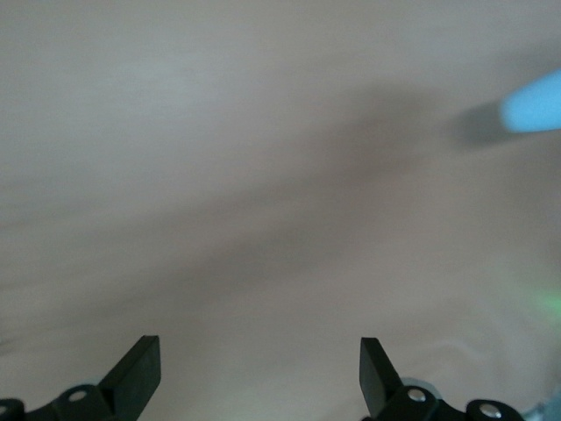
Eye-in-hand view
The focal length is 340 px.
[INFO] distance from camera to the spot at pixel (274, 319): 0.578 m
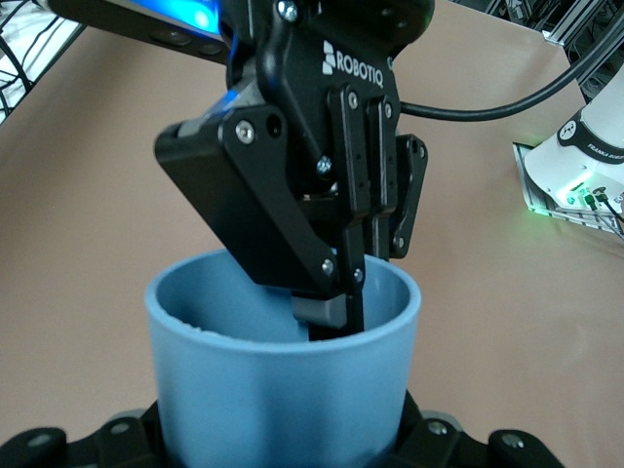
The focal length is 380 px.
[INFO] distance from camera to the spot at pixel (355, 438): 0.097 m
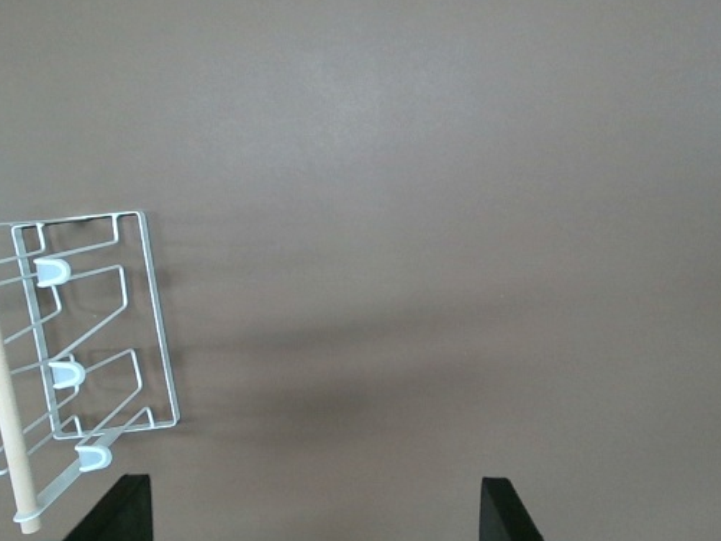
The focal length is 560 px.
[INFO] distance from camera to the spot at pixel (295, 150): 0.543 m
